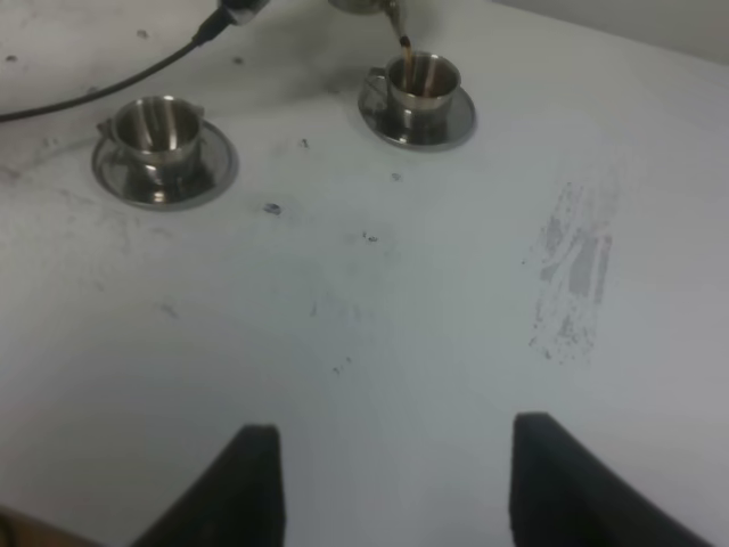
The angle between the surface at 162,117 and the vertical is 41°.
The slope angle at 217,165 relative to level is 25°.
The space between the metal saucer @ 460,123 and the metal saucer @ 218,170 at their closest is 10.7 cm.
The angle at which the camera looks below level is 51°.
